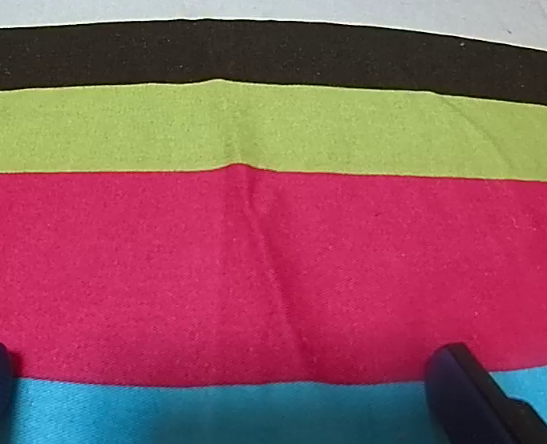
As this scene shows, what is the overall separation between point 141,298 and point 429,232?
0.262ft

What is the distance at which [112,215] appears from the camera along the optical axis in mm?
128

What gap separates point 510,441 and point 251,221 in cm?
8.4

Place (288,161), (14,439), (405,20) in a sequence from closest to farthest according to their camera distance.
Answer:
(14,439) < (288,161) < (405,20)

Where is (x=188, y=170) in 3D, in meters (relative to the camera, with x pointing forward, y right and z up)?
(0.140, -0.024, 0.015)

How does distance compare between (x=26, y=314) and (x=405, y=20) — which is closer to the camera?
(x=26, y=314)

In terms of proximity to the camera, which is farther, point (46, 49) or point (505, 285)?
point (46, 49)

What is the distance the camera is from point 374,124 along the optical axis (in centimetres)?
15.8

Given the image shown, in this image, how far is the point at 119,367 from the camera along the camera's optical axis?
0.106 metres

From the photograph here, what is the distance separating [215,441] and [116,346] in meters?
0.032

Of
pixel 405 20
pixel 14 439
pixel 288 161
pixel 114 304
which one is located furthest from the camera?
pixel 405 20

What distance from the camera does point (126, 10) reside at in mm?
186

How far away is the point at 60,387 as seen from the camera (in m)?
0.100

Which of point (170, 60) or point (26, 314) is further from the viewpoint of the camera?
point (170, 60)

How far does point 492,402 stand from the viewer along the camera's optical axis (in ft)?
0.288

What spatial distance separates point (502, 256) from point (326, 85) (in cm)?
8.2

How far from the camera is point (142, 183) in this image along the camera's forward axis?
0.135m

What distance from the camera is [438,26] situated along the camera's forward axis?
7.96 inches

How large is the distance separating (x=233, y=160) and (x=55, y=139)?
5.7cm

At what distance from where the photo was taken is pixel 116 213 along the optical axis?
0.423 ft

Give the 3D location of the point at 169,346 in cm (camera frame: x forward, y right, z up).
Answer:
(11.0, -2.4, -2.9)

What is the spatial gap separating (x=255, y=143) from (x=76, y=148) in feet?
0.179

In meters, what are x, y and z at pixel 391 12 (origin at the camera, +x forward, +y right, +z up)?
(0.204, 0.055, 0.093)
